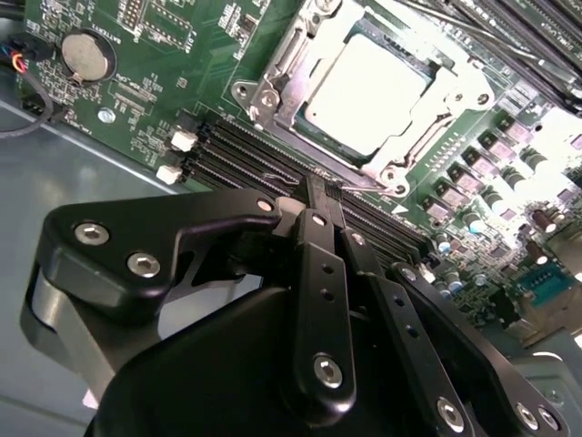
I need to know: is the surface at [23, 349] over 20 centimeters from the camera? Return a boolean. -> true
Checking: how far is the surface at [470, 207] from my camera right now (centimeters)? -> 19.2 centimeters
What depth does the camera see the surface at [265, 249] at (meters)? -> 0.111 meters
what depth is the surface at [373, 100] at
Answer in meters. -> 0.157 meters
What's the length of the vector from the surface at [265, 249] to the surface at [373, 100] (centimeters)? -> 8.8 centimeters
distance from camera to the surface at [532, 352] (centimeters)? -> 20.4 centimeters
